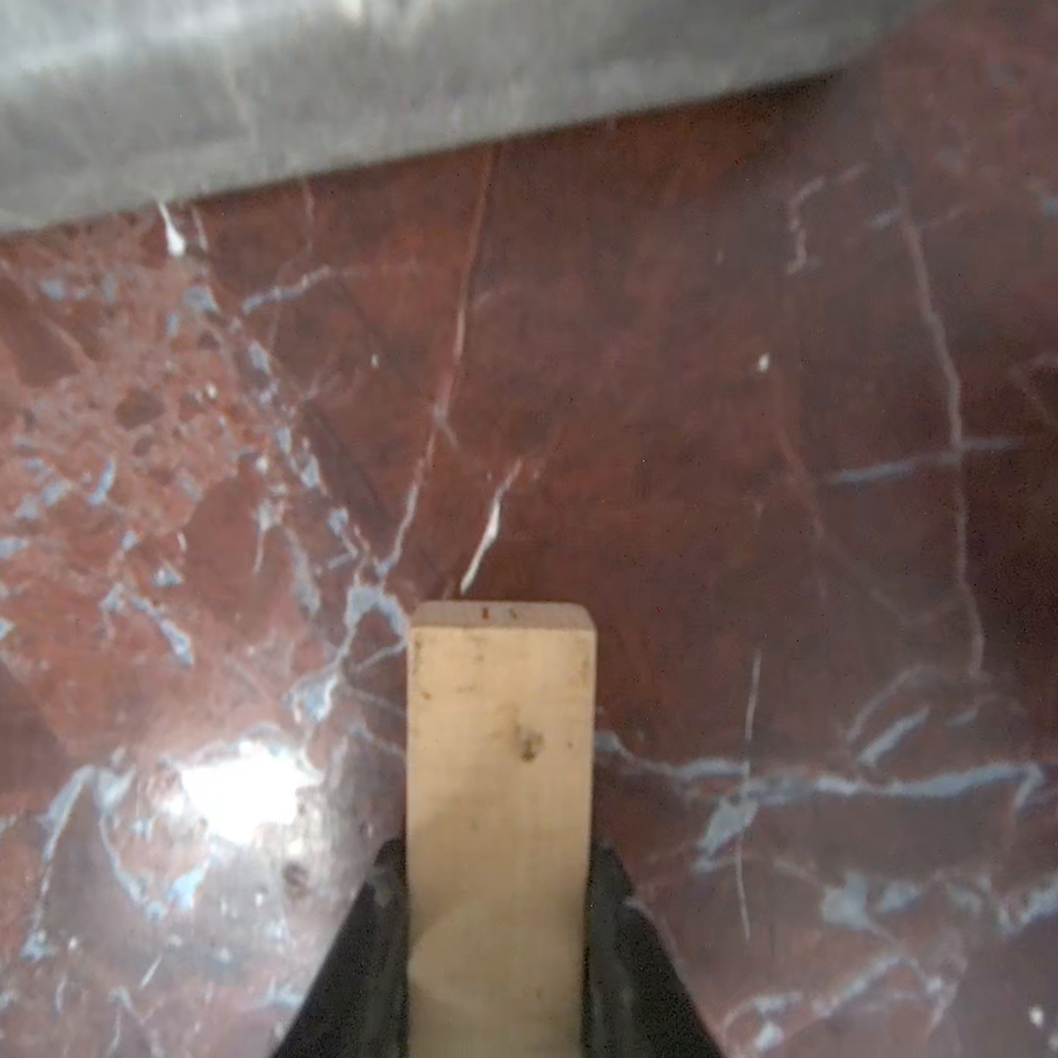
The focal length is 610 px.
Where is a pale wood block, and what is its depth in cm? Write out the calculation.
Location: (501, 662)
Opposite edges: (408, 829), (589, 830)
Size in pixels = √((589 − 408)² + (830 − 829)²) = 181 px
True size ≈ 2.4 cm
Depth = focal length × true size ÷ size in pixels = 610 × 2.4 ÷ 181 = 8.1 cm
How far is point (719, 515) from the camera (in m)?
0.092
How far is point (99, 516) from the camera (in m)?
0.094
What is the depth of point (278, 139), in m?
0.073
